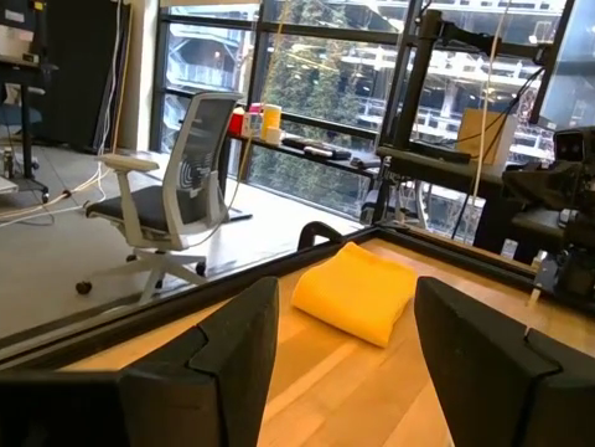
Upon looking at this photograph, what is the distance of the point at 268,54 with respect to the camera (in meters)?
4.16

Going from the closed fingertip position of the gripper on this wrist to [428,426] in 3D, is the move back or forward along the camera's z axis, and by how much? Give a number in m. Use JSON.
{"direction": "forward", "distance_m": 0.234}

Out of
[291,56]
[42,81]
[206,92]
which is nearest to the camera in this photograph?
[206,92]

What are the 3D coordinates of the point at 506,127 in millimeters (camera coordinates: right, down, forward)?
(620, -285, 1165)

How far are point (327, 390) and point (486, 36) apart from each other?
1175 mm

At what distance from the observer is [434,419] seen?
354 millimetres

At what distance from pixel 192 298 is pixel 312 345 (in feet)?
0.48

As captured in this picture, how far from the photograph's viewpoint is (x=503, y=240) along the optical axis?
101.3 centimetres

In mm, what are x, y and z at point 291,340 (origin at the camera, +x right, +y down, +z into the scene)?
(-6, 127, 435)

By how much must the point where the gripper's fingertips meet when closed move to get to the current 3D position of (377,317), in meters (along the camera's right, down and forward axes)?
(0.079, 0.089, 0.354)

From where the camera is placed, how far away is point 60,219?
2.87m

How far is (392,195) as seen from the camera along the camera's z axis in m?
2.48

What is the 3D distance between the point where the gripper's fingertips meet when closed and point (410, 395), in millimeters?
320

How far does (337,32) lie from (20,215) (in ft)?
9.98

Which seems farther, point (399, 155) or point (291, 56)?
point (291, 56)

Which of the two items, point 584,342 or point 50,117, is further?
point 50,117

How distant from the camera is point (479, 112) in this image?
1261 mm

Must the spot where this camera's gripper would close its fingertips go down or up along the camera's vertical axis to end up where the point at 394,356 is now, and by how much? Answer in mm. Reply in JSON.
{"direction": "down", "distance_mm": 126}

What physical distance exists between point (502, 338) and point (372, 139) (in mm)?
3914

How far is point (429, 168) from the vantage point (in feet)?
3.81

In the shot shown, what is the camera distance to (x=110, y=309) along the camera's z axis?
1.94 meters

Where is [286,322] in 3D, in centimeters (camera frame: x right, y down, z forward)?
(-1.2, 11.5, 47.0)

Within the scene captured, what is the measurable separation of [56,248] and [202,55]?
2.85m

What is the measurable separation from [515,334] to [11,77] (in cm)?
361.2

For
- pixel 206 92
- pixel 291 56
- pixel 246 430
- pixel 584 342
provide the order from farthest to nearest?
pixel 291 56, pixel 206 92, pixel 584 342, pixel 246 430

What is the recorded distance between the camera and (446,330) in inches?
3.40
